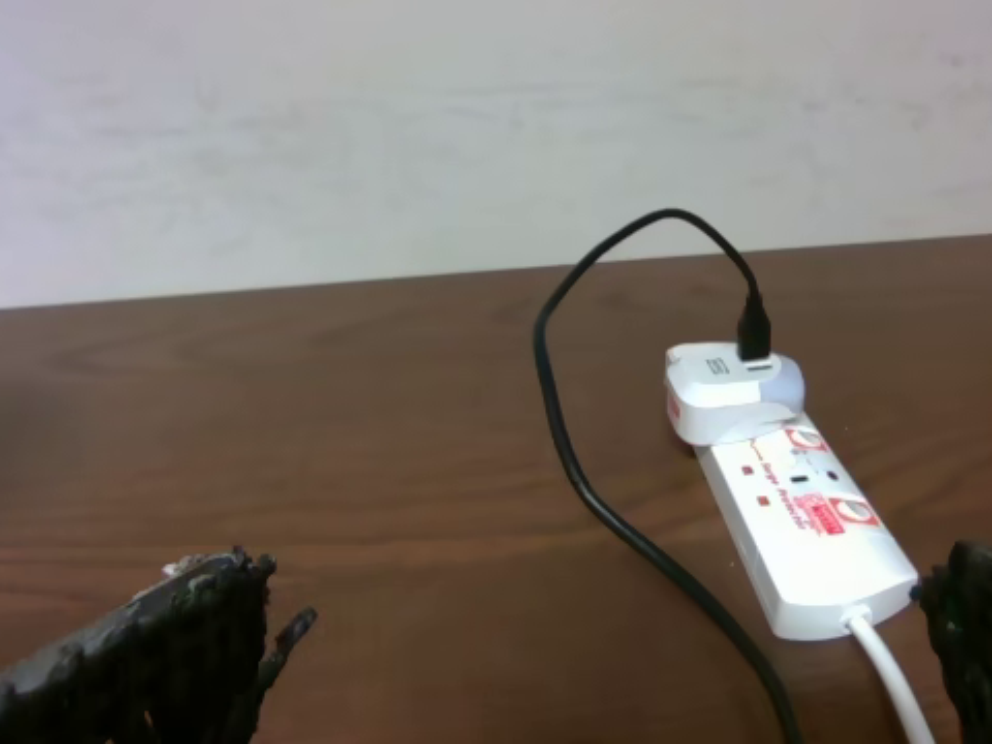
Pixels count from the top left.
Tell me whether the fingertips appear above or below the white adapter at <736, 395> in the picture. below
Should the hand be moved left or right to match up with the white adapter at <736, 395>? right
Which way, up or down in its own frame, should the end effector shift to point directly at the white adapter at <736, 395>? down
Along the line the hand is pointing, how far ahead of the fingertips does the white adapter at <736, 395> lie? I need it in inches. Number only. 9.3
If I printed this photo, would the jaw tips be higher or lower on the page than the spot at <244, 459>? lower
